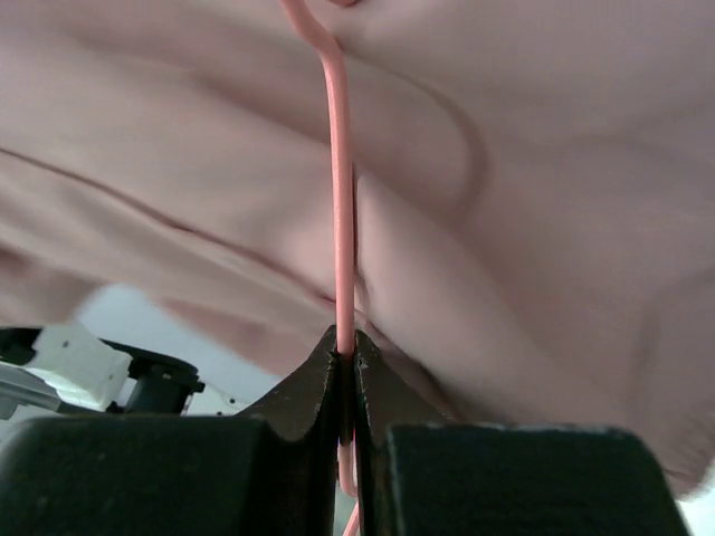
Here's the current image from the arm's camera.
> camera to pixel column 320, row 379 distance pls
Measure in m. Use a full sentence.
Pixel column 320, row 379 lies at roughly 0.095m from the camera.
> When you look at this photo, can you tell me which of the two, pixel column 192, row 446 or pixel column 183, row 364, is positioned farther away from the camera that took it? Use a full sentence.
Comparing pixel column 192, row 446 with pixel column 183, row 364, the object at greater depth is pixel column 183, row 364.
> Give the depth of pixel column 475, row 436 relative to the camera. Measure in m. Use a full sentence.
From the viewpoint of this photo, pixel column 475, row 436 is 0.033m away.
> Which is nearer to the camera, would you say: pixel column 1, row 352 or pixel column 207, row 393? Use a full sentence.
Between pixel column 1, row 352 and pixel column 207, row 393, the one that comes first in depth is pixel column 1, row 352.
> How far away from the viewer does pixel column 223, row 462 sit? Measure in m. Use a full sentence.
Pixel column 223, row 462 lies at roughly 0.031m from the camera.
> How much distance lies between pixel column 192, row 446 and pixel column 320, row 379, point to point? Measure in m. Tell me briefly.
Straight-line distance, pixel column 192, row 446 to pixel column 320, row 379: 0.064m.
